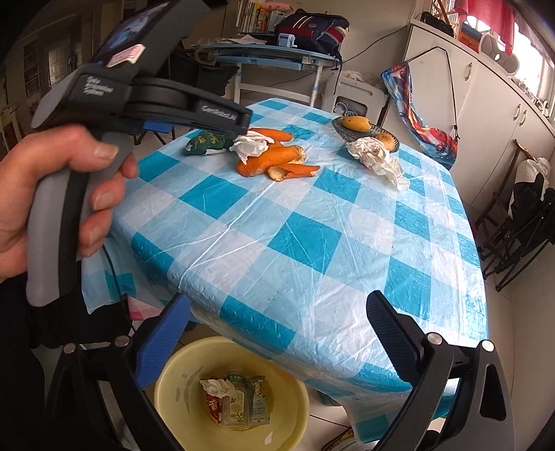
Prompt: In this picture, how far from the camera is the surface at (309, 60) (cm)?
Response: 84.5 centimetres

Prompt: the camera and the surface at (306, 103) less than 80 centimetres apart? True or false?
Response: false

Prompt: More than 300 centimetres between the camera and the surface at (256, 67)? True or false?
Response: false

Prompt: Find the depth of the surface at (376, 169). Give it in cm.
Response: 28.0 centimetres

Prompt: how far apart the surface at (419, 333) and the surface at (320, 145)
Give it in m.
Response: 0.327 metres

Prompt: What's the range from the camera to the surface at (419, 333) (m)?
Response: 0.066 metres

